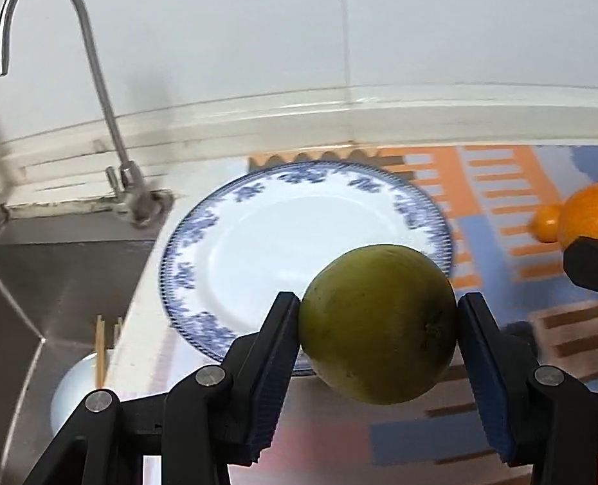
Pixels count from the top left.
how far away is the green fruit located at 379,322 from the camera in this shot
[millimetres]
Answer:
95 mm.
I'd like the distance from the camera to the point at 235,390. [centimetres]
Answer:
8.2 cm.
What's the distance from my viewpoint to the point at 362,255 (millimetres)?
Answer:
110 mm.
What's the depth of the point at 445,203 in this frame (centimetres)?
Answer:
31.8 cm.
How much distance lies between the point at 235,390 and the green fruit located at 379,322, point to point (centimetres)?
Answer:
3.9 cm.
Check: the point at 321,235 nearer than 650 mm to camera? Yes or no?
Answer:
Yes.
